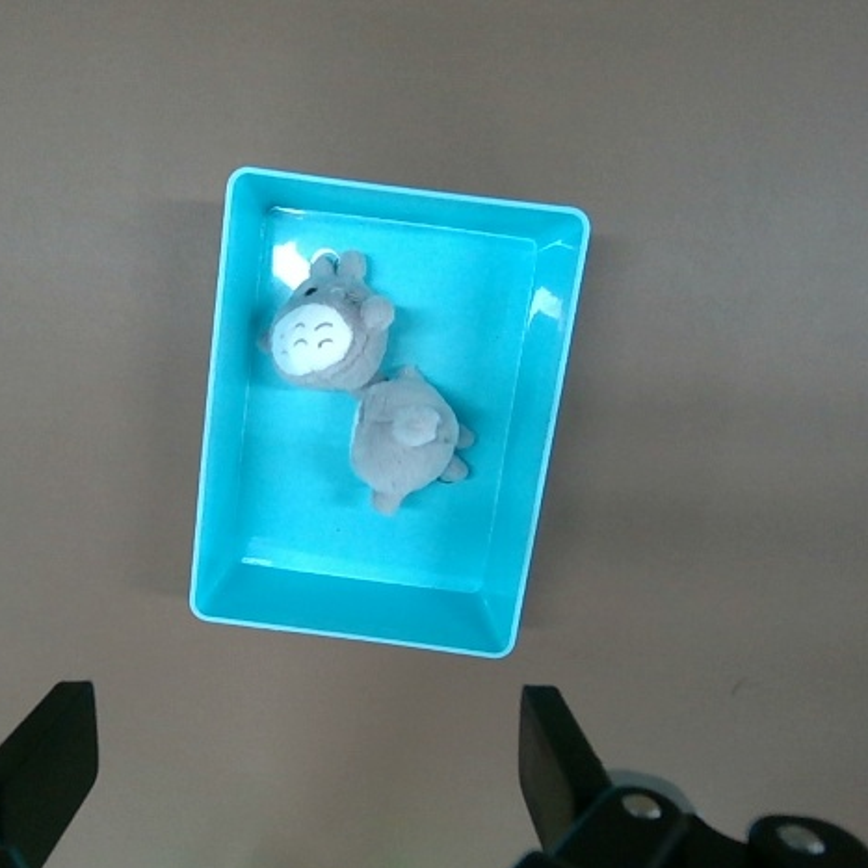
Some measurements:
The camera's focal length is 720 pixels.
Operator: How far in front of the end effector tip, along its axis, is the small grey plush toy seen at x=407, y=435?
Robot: Around 34.5 cm
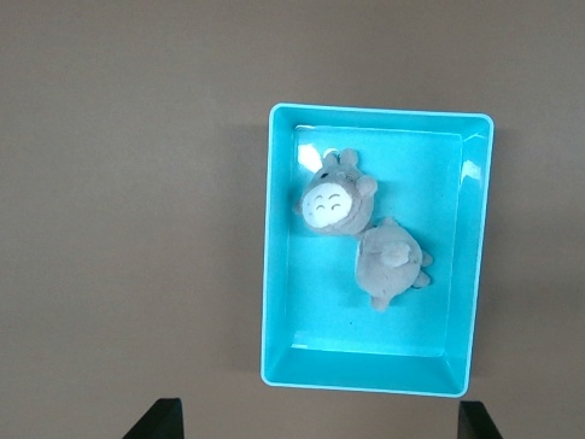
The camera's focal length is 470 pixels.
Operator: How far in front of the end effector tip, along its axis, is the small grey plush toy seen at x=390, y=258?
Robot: Around 36.5 cm
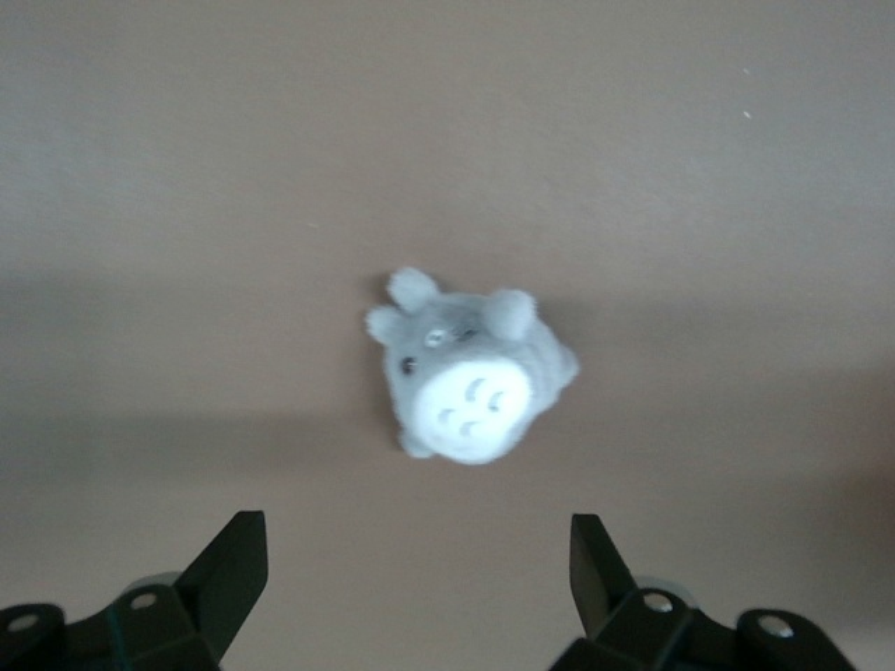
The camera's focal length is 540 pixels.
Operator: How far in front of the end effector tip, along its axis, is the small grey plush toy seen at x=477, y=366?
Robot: Around 8.3 cm
